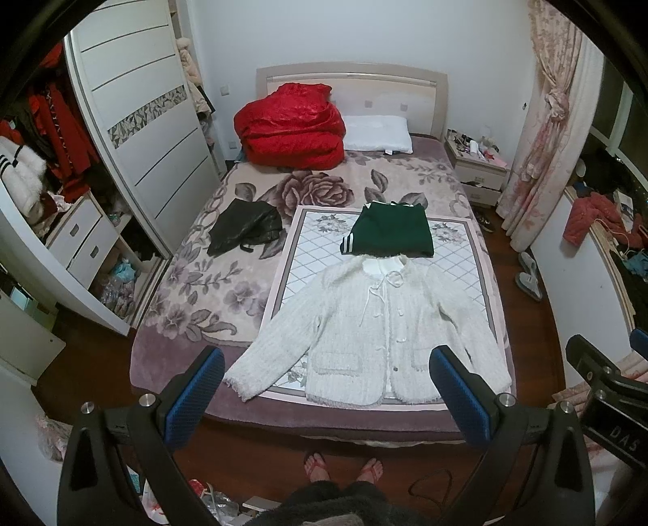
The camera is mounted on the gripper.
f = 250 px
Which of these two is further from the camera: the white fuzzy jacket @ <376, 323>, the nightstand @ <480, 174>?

The nightstand

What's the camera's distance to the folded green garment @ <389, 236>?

66.7 cm

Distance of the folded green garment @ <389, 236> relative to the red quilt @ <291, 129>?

68.1 cm

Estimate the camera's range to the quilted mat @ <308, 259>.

66.8 cm

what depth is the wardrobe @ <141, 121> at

104.7 cm

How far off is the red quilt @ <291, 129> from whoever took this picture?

96.2 cm

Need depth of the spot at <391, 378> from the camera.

48.5 cm

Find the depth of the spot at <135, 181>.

115.4 cm

